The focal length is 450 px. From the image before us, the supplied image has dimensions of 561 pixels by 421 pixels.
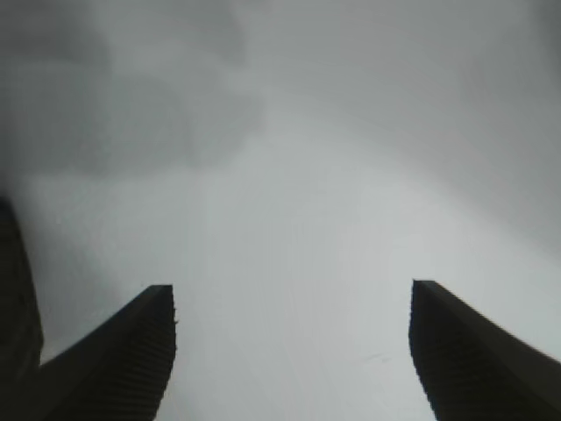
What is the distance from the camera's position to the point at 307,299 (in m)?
0.31

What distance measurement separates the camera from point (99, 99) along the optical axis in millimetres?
261

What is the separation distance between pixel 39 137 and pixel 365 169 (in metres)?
0.20

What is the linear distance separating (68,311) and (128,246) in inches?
2.26

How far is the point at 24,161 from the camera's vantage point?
264 mm

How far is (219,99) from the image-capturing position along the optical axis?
0.27 meters

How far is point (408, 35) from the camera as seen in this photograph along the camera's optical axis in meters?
0.28

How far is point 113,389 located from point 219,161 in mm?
203

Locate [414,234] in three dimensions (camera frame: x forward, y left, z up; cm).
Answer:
(30.9, -9.0, -2.3)

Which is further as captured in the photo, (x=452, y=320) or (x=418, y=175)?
(x=418, y=175)

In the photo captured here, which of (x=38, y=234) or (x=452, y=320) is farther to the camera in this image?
(x=38, y=234)

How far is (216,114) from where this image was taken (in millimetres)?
271

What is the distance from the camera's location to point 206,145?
274 millimetres

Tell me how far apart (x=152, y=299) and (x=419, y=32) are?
24.6 cm

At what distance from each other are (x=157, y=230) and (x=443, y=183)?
0.627 ft

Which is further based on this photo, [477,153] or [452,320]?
[477,153]

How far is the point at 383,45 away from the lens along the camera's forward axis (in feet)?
0.92

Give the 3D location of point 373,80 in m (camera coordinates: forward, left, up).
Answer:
(0.283, -0.057, 0.075)

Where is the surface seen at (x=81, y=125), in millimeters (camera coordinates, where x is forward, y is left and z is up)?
(263, 118, 43)

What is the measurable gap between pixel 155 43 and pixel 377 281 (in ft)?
0.69

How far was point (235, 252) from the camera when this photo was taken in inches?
11.55
